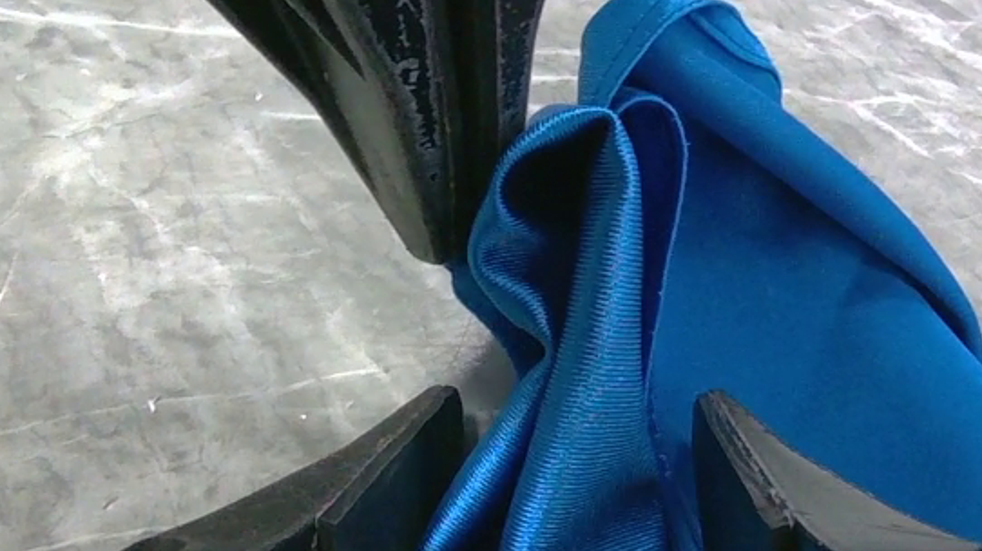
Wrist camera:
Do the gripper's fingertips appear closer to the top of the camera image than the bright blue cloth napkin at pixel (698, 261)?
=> No.
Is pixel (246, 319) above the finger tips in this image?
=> Yes.
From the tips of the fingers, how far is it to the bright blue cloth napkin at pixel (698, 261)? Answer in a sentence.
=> The bright blue cloth napkin is 0.044 m away.
